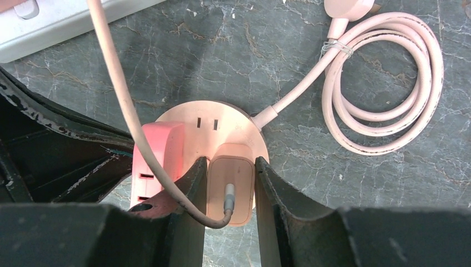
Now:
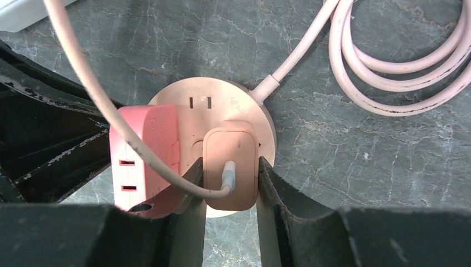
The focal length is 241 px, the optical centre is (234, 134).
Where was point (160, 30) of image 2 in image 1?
[161, 67]
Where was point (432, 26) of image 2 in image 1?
[388, 76]
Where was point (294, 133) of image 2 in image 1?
[282, 159]
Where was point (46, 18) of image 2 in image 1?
[43, 50]
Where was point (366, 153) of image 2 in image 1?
[341, 175]
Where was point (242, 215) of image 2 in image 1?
[236, 232]
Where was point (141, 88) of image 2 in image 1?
[141, 119]
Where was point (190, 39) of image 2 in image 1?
[189, 76]
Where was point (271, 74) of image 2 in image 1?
[264, 110]
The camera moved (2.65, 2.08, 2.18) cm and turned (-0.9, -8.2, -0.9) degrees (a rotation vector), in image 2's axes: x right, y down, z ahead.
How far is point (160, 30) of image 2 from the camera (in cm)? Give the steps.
Same point in image 1: (161, 67)
Lens distortion: small
Corrected for the turn = (161, 67) rotated by (0.9, 8.2, 0.9) degrees = (198, 64)
Parallax in x = 198 - 160 = 38 px
Pixels from centre = 198 - 234 = -36 px
Depth = (focal length * move right - pixels from centre * move ahead) / parallax = (241 * 2.65 - (-36) * 2.18) / 38 = (638.65 - (-78.48)) / 38 = 717.13 / 38 = 18.9 cm
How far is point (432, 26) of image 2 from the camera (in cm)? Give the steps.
Same point in image 1: (388, 76)
Lens distortion: small
Corrected for the turn = (388, 76) rotated by (0.9, 8.2, 0.9) degrees = (444, 68)
Parallax in y = 68 - 26 = 42 px
Pixels from centre = 68 - 134 = -66 px
Depth = (focal length * move down - pixels from centre * move ahead) / parallax = (241 * 2.08 - (-66) * 2.18) / 42 = (501.28 - (-143.88)) / 42 = 645.16 / 42 = 15.4 cm
